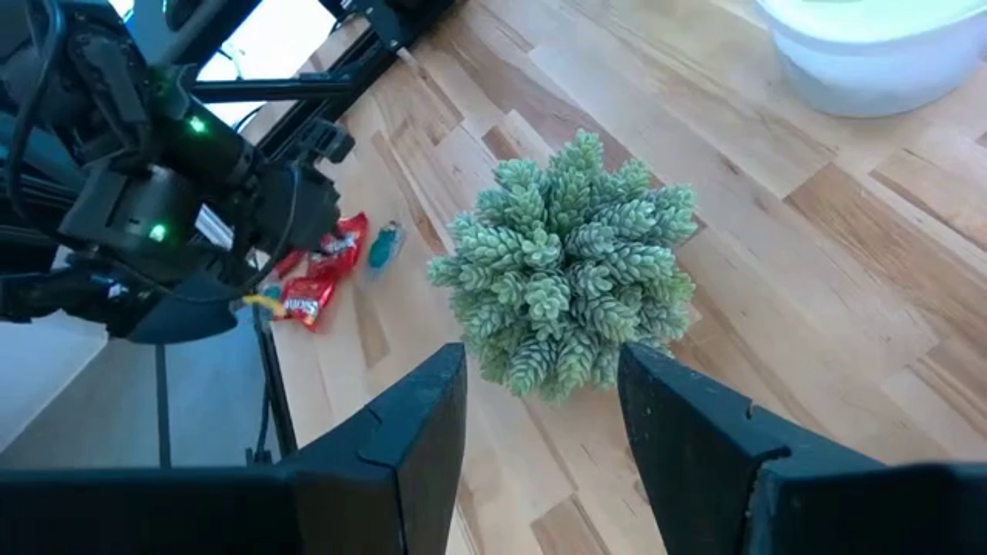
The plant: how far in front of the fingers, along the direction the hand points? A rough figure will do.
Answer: 14 cm
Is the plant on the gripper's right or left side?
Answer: right
